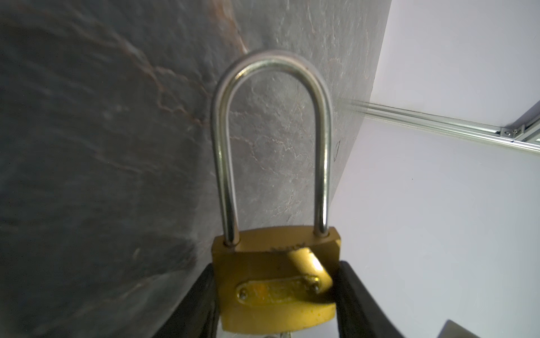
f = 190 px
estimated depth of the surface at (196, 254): 92 mm.
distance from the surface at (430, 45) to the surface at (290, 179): 513 mm.
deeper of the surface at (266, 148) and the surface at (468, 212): The surface at (468, 212).
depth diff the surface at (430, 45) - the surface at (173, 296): 351 mm.
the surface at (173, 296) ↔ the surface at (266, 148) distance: 85 mm.
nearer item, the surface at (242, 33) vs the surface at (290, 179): The surface at (242, 33).
